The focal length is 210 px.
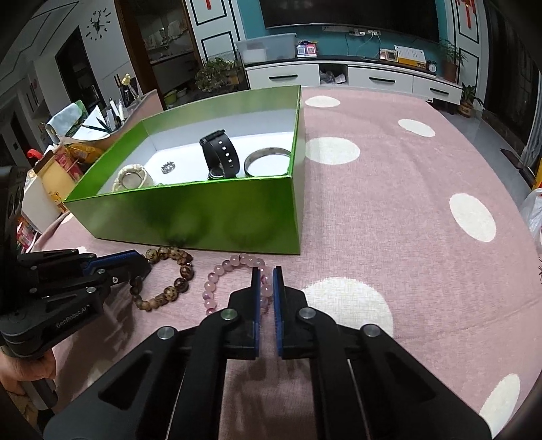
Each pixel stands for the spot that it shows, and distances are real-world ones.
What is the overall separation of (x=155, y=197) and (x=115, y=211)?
0.212 feet

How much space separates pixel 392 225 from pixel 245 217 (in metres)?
0.12

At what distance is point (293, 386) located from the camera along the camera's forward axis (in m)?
0.10

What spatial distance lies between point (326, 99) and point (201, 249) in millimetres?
382

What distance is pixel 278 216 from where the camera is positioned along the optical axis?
0.12 m

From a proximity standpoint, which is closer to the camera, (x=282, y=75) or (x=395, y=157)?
(x=395, y=157)

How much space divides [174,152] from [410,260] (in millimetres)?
355

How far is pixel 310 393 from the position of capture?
0.09 meters

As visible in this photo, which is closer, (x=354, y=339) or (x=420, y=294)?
(x=354, y=339)

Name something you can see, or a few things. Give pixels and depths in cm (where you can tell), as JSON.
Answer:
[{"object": "pink bracelet", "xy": [220, 271]}, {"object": "TV cabinet", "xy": [356, 78], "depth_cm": 129.4}, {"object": "box", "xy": [203, 220], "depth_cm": 13.8}]

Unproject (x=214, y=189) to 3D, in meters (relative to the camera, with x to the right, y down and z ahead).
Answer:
(-0.030, -0.017, 0.113)

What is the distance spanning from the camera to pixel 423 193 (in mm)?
171

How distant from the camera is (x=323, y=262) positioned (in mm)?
148

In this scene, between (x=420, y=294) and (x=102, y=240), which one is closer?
(x=420, y=294)

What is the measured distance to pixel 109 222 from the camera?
16.8 cm

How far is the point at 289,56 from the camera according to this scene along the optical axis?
1.29m

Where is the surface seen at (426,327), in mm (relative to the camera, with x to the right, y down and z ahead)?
(108, 73, 97)

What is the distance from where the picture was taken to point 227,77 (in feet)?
5.16
